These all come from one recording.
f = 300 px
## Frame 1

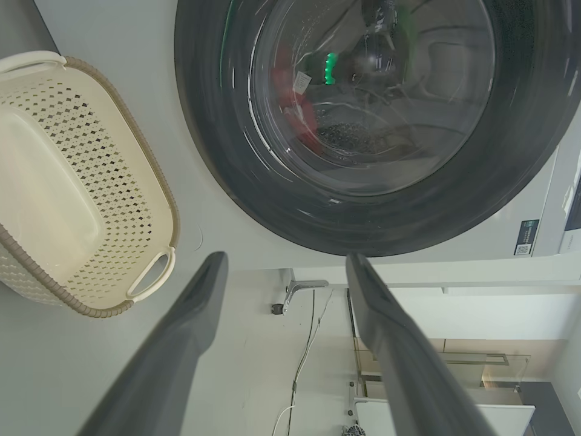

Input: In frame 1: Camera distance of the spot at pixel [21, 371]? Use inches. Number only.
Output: 14.8
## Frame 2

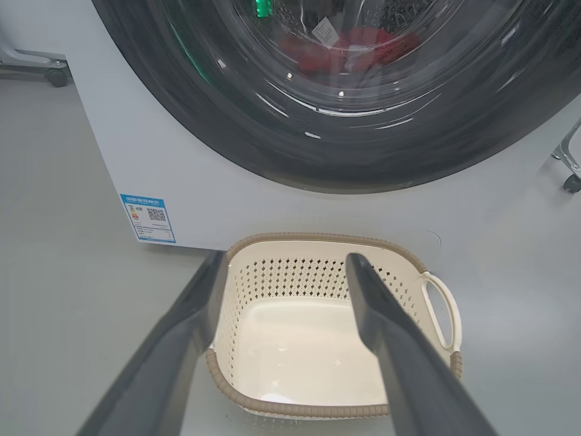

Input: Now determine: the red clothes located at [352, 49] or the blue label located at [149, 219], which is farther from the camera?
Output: blue label
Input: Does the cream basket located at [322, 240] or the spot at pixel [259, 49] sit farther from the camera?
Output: cream basket located at [322, 240]
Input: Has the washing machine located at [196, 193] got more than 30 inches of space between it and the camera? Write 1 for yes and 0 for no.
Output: 0
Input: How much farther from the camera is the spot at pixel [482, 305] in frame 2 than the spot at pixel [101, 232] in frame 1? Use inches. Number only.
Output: 2.8
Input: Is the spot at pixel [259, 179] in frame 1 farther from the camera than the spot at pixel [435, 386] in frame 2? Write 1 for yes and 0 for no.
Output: 1
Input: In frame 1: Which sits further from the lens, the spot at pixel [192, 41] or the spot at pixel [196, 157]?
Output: spot at pixel [196, 157]
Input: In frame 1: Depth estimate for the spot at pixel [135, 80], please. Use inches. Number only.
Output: 16.2
